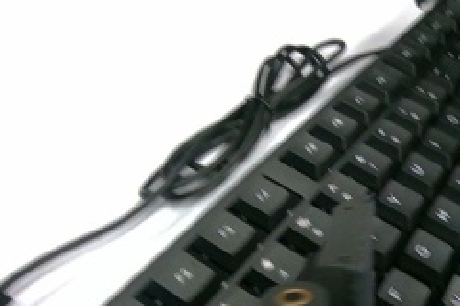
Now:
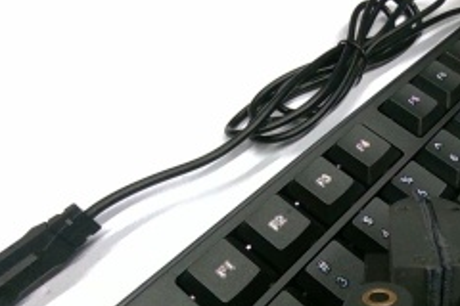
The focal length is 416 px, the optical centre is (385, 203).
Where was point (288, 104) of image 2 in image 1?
[199, 160]
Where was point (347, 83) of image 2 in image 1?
[253, 136]
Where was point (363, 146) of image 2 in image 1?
[263, 196]
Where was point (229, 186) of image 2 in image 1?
[144, 244]
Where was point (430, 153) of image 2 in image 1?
[325, 196]
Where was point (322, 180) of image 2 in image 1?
[226, 232]
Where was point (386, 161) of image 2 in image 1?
[285, 207]
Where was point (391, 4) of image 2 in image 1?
[297, 56]
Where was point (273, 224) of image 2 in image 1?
[179, 278]
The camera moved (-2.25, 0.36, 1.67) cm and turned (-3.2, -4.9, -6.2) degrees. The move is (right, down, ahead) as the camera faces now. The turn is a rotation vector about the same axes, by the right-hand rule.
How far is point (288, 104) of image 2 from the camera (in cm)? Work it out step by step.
Same point in image 1: (199, 160)
Lens distortion: small
Without the rotation = (199, 160) rotated by (3.2, 4.9, 6.2) degrees = (246, 121)
Parallax in x = 246 − 288 = -42 px
Pixels from centre = 246 − 385 = -139 px
Depth = (focal length × move right − pixels from centre × move ahead) ÷ parallax = (416 × (-2.25) − (-139) × 1.67) ÷ (-42) = (-936 − (-232.13)) ÷ (-42) = -703.87 ÷ (-42) = 16.8 cm
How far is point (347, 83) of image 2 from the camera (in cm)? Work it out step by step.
Same point in image 1: (253, 136)
Lens distortion: small
Without the rotation = (253, 136) rotated by (3.2, 4.9, 6.2) degrees = (299, 102)
Parallax in x = 299 − 347 = -48 px
Pixels from centre = 299 − 385 = -86 px
Depth = (focal length × move right − pixels from centre × move ahead) ÷ parallax = (416 × (-2.25) − (-86) × 1.67) ÷ (-48) = (-936 − (-143.62)) ÷ (-48) = -792.38 ÷ (-48) = 16.5 cm
